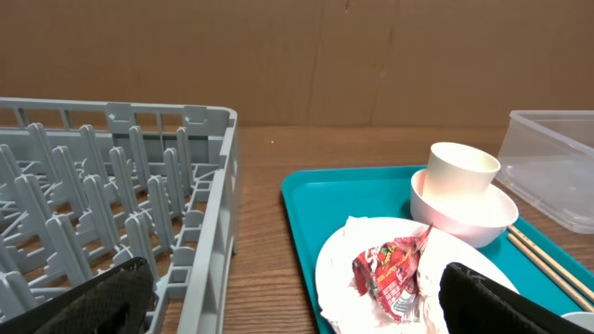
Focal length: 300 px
- depth order the spot at pixel [113, 161] vs the spot at pixel [86, 321] - farther: the spot at pixel [113, 161]
- distance to the spot at pixel [566, 86] minus distance to the spot at pixel [215, 51]: 17.5 centimetres
- the spot at pixel [216, 166] depth value: 42.8 centimetres
- depth of the spot at pixel [521, 278]: 31.6 centimetres
